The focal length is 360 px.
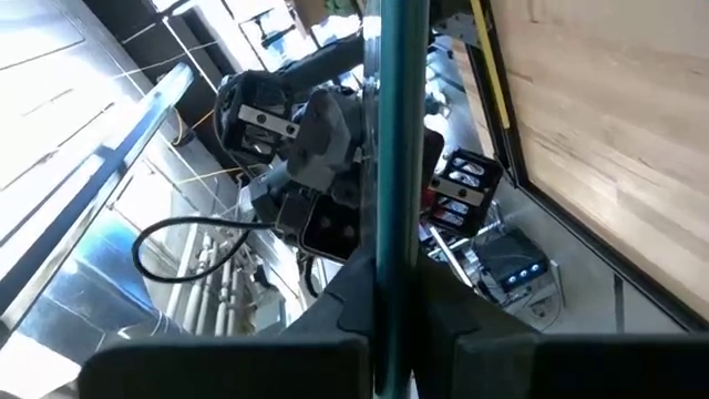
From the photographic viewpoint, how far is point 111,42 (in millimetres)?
3530

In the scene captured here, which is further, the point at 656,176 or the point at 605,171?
the point at 605,171

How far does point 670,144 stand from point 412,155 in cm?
39.3

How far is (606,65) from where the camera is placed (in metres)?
0.365

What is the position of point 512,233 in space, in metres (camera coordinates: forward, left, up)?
(4.286, -1.859, -0.371)

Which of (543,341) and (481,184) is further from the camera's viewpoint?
(481,184)

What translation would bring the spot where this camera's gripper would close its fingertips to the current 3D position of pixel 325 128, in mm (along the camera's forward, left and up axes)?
(117, 30, 66)

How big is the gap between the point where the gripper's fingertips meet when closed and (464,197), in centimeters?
15.0

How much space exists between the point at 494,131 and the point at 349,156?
55.2 cm

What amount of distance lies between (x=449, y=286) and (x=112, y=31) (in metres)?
4.594

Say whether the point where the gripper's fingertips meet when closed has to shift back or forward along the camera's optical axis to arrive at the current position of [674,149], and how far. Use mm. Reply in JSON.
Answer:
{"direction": "forward", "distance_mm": 230}

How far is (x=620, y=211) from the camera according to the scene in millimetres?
470

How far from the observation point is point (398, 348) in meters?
0.083

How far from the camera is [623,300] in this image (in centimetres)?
268.5

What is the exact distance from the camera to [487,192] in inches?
9.64

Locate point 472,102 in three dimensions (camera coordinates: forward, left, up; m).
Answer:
(0.768, -0.247, 0.214)

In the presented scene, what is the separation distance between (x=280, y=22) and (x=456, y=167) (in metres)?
3.879

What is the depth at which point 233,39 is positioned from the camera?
12.092ft

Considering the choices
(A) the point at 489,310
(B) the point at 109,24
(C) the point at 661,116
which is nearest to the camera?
(A) the point at 489,310

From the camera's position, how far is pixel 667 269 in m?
0.441

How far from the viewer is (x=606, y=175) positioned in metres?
0.461

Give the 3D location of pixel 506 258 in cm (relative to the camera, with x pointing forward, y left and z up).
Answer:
(410.1, -171.6, -64.7)

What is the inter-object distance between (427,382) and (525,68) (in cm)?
53.9

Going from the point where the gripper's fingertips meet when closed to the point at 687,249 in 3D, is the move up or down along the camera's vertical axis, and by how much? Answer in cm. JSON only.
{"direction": "down", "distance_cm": 3.3}

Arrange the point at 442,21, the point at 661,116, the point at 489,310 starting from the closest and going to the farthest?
the point at 489,310 < the point at 661,116 < the point at 442,21

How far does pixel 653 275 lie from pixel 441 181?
42.5 centimetres

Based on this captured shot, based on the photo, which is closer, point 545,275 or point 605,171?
point 605,171
